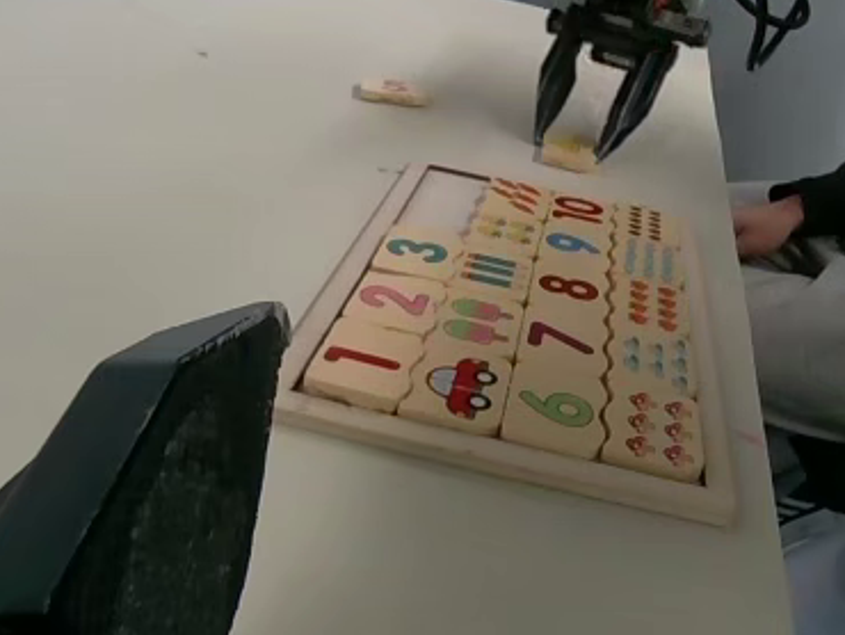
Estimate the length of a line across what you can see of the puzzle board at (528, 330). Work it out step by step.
True size ≈ 13.3 cm
Endpoints: (327, 285), (716, 373)
Size in pixels = √((716 - 327)² + (373 - 285)²) = 399 px
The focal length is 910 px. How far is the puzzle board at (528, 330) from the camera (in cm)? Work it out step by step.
Depth = focal length · true size / size in pixels = 910 · 13.3 / 399 = 30.3 cm
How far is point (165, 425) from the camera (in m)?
0.069
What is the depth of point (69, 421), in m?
0.069
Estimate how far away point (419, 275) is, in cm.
31.4
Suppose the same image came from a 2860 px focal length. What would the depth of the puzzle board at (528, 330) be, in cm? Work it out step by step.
Depth = focal length · true size / size in pixels = 2860 · 13.3 / 399 = 95.3 cm
